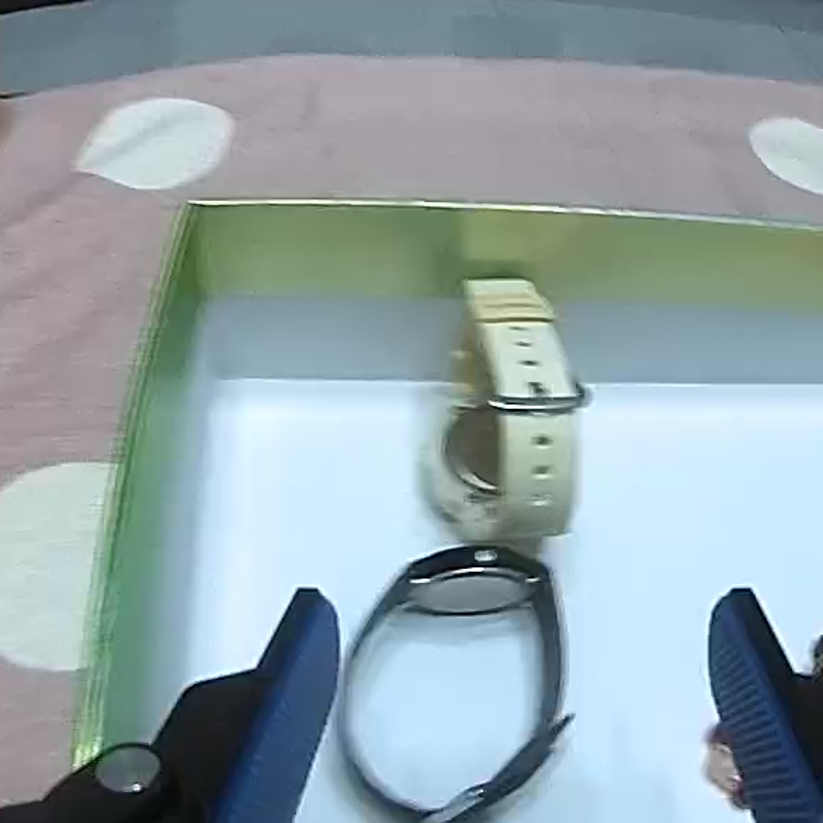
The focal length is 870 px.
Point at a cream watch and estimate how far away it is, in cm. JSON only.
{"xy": [500, 466], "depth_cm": 21.1}
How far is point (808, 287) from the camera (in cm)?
26.9
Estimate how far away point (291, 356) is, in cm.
26.4
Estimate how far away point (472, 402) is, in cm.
24.9
